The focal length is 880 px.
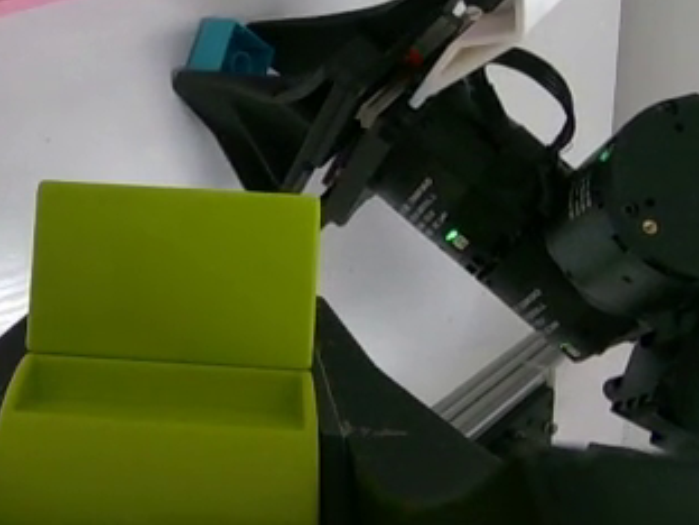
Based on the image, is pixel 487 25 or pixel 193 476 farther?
pixel 487 25

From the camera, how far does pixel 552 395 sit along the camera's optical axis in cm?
82.6

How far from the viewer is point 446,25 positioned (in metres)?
0.31

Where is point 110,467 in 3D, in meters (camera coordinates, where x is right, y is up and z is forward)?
(-0.022, -0.019, 0.081)

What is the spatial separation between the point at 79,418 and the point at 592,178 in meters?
0.23

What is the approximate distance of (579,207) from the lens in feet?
0.96

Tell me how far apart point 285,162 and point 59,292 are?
278mm

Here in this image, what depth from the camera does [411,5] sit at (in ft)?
1.15

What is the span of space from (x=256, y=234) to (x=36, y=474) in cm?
3.5

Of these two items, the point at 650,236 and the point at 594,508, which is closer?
the point at 594,508

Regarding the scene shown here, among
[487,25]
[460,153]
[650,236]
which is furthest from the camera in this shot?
[460,153]

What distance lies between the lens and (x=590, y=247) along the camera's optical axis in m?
0.29

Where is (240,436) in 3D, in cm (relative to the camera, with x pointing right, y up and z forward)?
(-1.0, -1.6, 8.4)

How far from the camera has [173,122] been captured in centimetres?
40.0

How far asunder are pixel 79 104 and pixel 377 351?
0.968 ft

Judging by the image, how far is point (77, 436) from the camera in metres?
0.08

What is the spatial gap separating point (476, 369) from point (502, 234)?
1.284 feet

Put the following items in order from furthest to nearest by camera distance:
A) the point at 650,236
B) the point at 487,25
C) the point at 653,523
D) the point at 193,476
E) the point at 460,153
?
1. the point at 460,153
2. the point at 487,25
3. the point at 650,236
4. the point at 193,476
5. the point at 653,523

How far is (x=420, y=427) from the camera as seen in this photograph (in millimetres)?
92

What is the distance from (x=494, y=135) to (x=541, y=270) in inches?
2.09

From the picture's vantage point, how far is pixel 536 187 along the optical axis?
337 millimetres

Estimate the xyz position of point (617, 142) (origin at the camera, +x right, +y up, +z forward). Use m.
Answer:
(0.079, 0.036, 0.278)

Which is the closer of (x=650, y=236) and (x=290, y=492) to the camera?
(x=290, y=492)
